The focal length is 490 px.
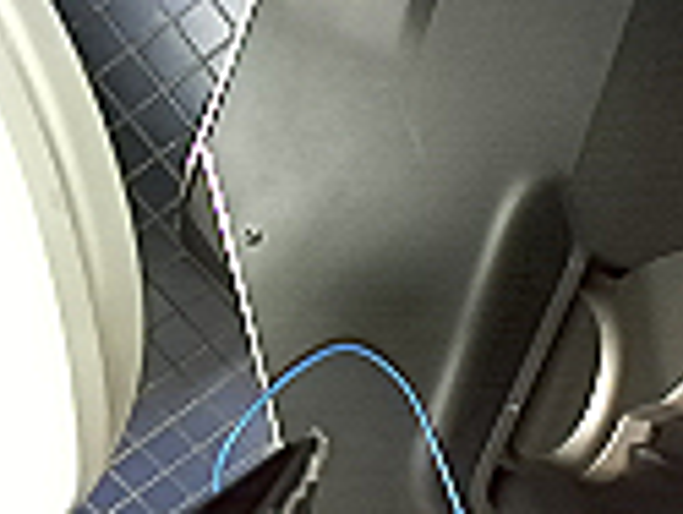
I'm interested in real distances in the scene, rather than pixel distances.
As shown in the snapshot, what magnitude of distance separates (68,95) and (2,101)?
0.034 meters

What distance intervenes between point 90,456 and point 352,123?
0.219 metres

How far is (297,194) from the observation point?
0.300m

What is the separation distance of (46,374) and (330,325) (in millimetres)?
162

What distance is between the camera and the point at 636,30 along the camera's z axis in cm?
35.7

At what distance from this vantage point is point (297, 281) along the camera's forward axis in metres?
0.302

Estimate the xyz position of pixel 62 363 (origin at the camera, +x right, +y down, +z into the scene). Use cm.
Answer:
(-9.5, 3.6, 17.2)

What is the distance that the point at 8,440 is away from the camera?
19.1 cm

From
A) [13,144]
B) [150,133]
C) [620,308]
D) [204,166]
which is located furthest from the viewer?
[150,133]

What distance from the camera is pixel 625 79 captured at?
0.354 metres

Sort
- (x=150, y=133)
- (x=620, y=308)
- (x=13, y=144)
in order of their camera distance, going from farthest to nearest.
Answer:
(x=150, y=133)
(x=620, y=308)
(x=13, y=144)

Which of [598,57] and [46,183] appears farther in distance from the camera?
[598,57]

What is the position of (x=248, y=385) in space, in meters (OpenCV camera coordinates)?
(-0.123, 0.171, 0.657)

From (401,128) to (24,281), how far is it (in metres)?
0.216

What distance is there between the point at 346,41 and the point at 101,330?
21.5cm

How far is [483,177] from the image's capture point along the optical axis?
31.0cm

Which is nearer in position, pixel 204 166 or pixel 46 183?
pixel 46 183

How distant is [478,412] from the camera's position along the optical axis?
11.82 inches

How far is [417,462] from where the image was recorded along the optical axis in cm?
31.8

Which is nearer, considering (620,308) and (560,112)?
(620,308)

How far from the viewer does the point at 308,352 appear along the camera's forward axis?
0.305m

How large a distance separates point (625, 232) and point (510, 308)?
5.05 inches

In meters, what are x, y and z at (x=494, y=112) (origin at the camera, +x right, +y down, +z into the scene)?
(0.098, -0.093, 0.310)
